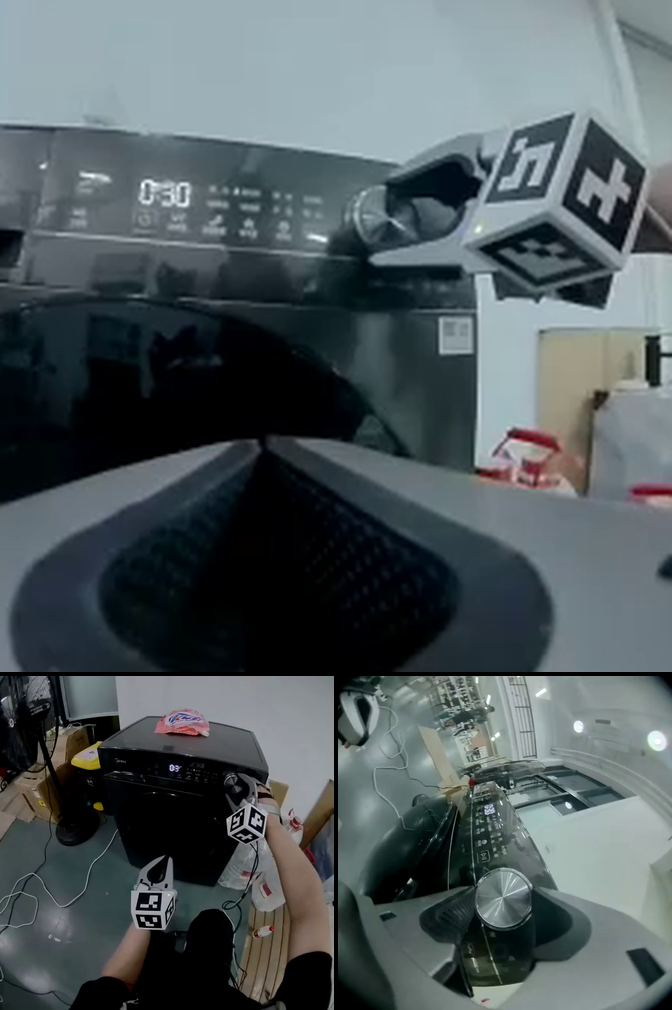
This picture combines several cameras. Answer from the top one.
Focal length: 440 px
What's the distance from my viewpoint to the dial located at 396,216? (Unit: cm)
approximately 37.0 centimetres
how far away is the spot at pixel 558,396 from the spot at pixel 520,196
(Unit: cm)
approximately 136.0 centimetres
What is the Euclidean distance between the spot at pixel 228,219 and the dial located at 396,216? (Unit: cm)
approximately 14.3 centimetres
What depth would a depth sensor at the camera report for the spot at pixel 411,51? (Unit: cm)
approximately 122.3 centimetres
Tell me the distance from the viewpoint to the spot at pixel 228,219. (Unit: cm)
approximately 32.2 centimetres
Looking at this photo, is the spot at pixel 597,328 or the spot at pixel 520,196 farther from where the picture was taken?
the spot at pixel 597,328
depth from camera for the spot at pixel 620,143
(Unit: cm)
approximately 20.4 centimetres
